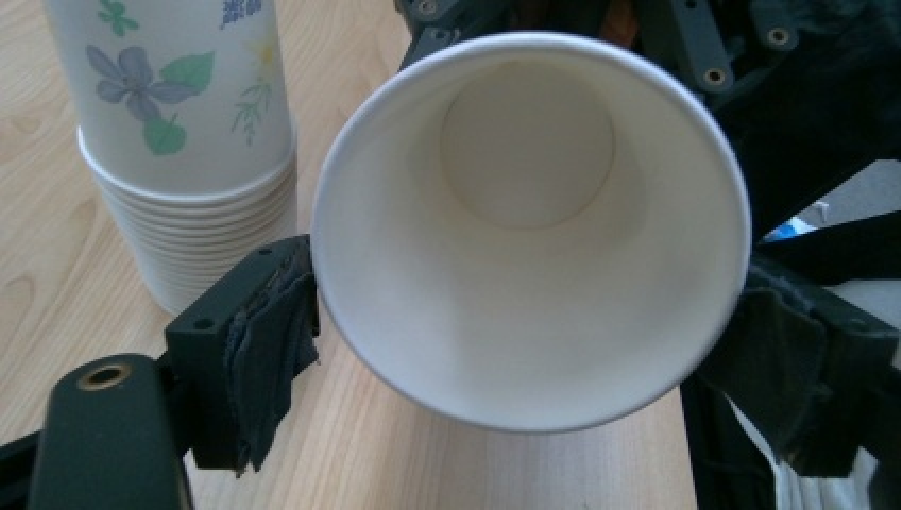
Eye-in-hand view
The real width of the cup @ 530,241 is roughly 72 millimeters.
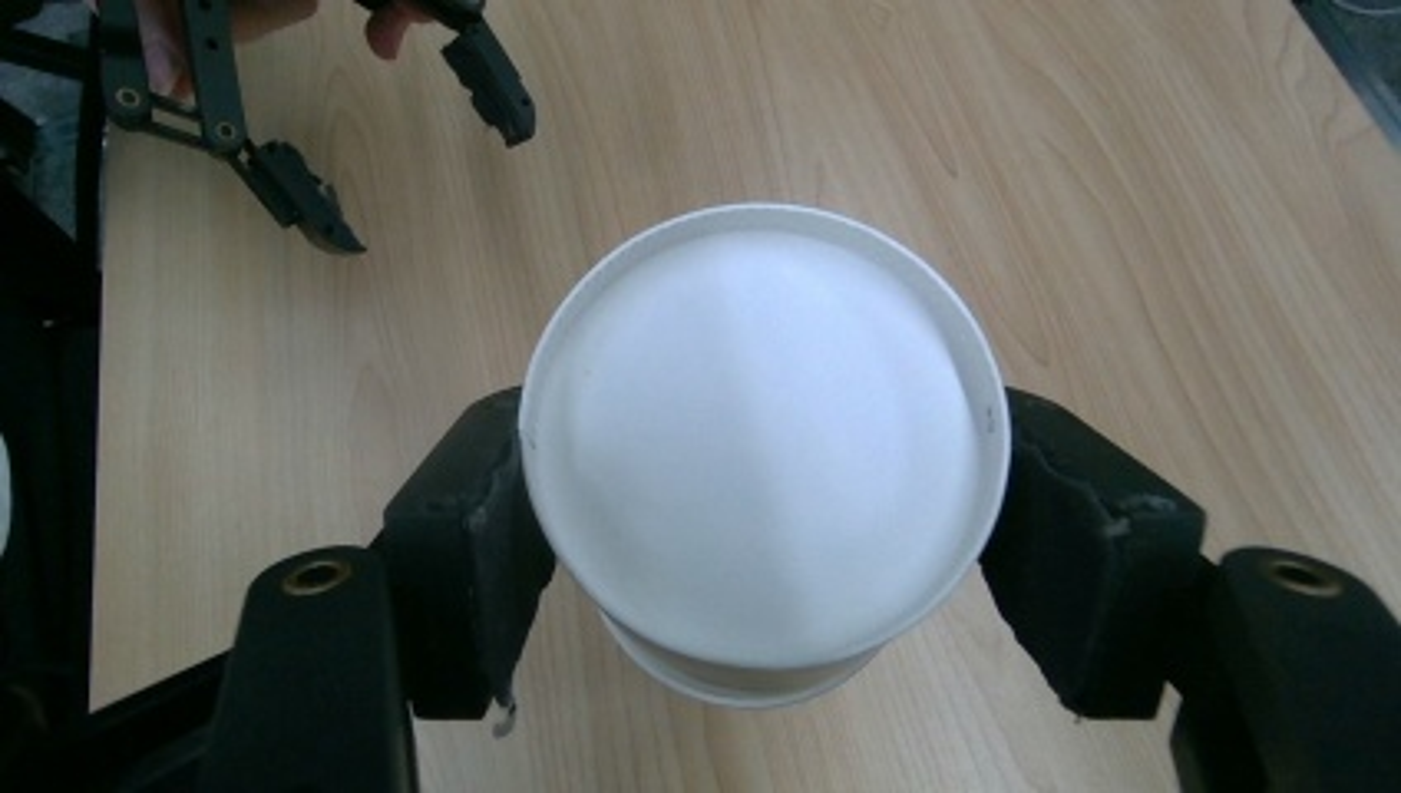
The real width of the paper cup is roughly 55 millimeters.
